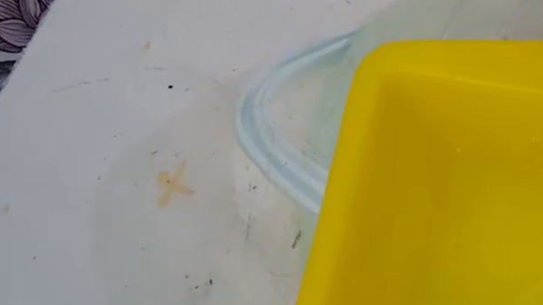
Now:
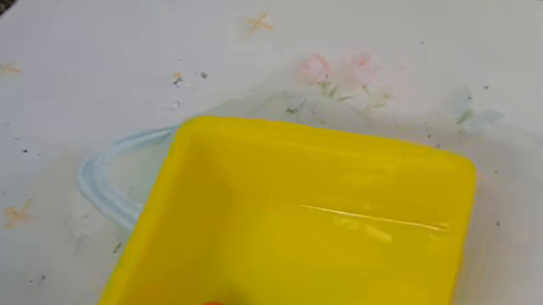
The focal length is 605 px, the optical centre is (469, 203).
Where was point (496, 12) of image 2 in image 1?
out of view
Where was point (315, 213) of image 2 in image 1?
out of view
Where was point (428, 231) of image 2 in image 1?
out of view
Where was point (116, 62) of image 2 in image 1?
out of view
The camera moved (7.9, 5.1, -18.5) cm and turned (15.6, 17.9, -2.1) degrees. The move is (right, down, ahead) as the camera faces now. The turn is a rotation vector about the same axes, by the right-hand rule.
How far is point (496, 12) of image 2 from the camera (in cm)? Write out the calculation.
Same point in image 1: out of view, so can't triangulate
Estimated depth ≈ 50.4 cm
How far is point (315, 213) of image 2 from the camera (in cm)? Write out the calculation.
Same point in image 1: out of view, so can't triangulate
Estimated depth ≈ 41.0 cm
